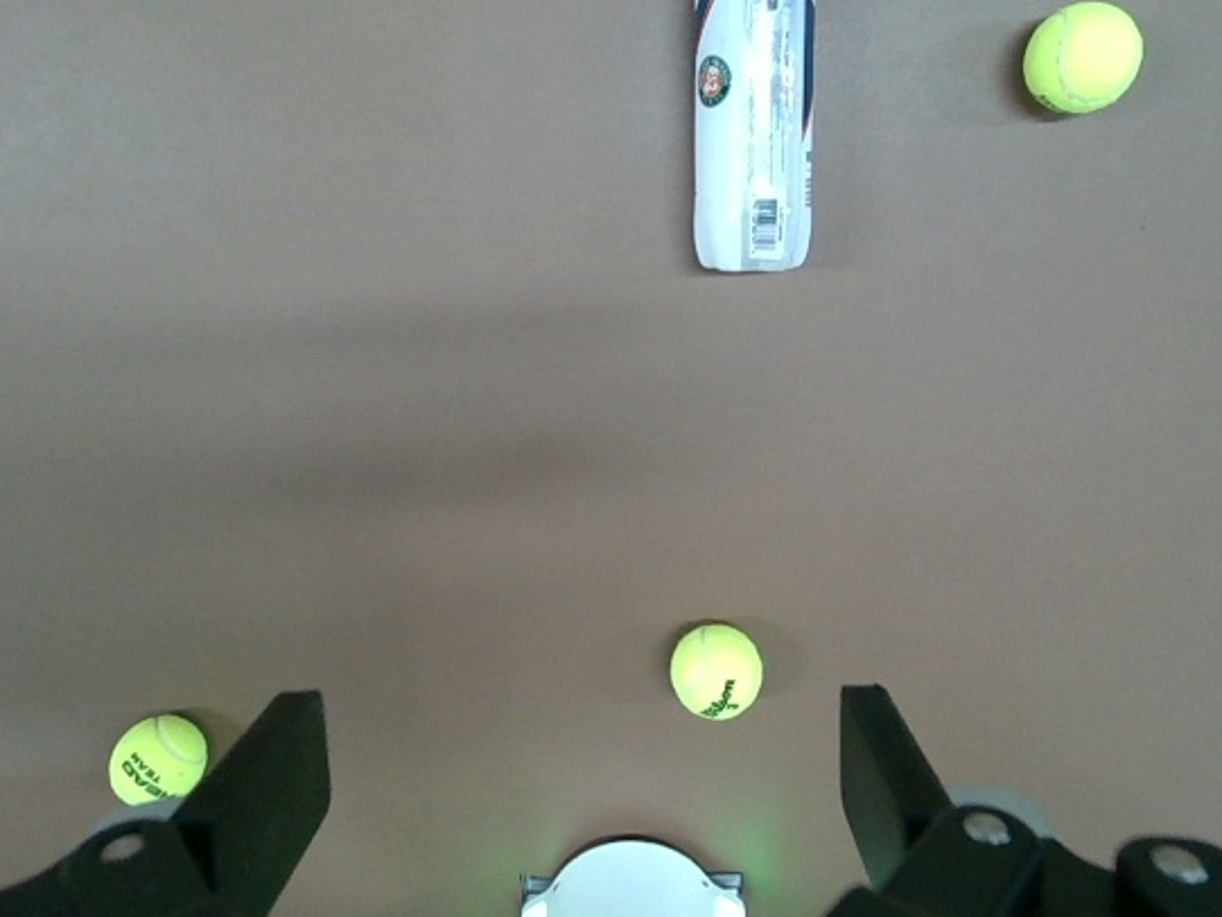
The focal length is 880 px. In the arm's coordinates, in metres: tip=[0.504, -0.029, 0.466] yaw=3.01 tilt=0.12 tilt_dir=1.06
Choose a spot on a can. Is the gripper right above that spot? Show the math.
Can: pixel (757, 84)
Going straight down, the gripper lands at: (650, 317)
Gap right in the picture ~ 0.069 m
Gap up in the picture ~ 0.151 m
Picture right, in the arm's axes = (cos(yaw), sin(yaw)) = (cos(3.01), sin(3.01)) = (-0.991, 0.131)
Picture up, in the arm's axes = (-sin(yaw), cos(yaw)) = (-0.131, -0.991)
Move = gap right * picture right + gap up * picture up = 0.069 * (-0.991, 0.131) + 0.151 * (-0.131, -0.991) = (-0.088, -0.141) m
New position = tip + move = (0.504, -0.029) + (-0.088, -0.141) = (0.416, -0.170) m
Distance to move = sqrt((-0.088)**2 + (-0.141)**2) = 0.166 m
Lined up (within 0.02 m)? 0.166 >= 0.02, so no
